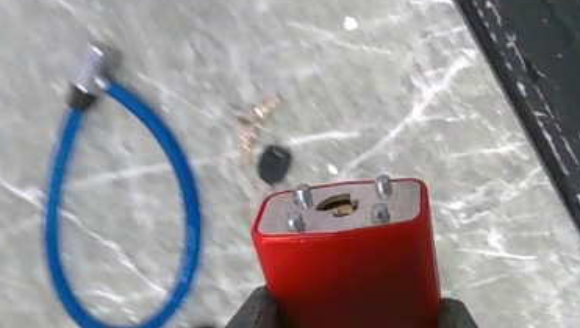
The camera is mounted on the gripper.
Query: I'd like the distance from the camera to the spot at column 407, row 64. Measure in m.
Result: Maybe 0.473 m.
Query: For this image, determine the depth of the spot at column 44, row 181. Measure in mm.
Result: 671 mm or so.
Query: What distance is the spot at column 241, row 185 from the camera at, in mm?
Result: 542 mm.
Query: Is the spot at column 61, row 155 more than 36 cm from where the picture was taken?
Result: Yes.
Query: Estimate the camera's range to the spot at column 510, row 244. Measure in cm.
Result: Looks like 41.7 cm.
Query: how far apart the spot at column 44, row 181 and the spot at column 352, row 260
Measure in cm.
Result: Approximately 59.6 cm.
